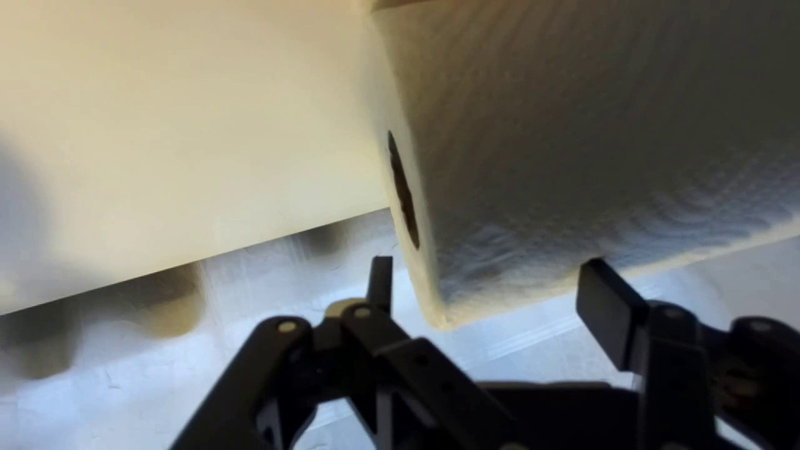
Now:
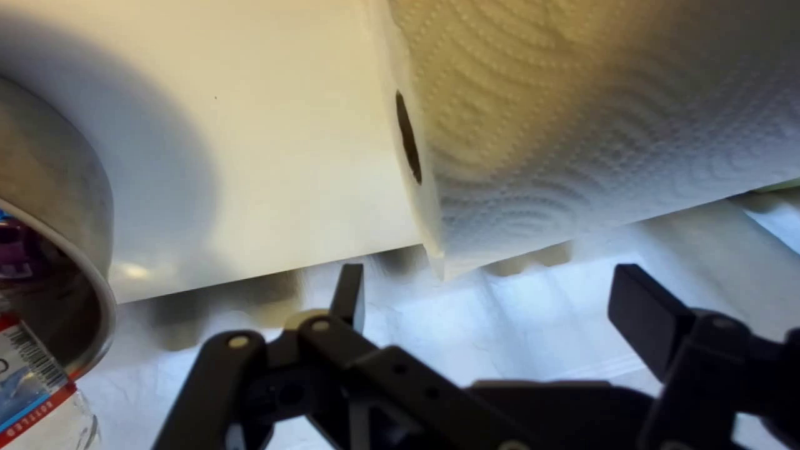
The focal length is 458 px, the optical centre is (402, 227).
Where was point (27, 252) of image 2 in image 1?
out of view
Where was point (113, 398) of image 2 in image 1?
out of view
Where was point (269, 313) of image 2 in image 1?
[164, 318]
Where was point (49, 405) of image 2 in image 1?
out of view
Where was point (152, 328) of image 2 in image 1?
[4, 349]
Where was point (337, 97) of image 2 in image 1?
[200, 50]
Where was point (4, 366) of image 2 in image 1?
out of view
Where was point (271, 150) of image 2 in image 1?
[109, 132]
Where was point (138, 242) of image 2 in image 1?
out of view
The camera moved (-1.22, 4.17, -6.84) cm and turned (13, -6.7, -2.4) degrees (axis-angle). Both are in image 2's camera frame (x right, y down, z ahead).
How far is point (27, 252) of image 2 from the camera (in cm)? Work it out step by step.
In image 1: out of view, so can't triangulate
Depth by eye ≈ 19.0 cm
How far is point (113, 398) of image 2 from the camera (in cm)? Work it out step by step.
In image 1: out of view, so can't triangulate
Depth by eye ≈ 28.2 cm
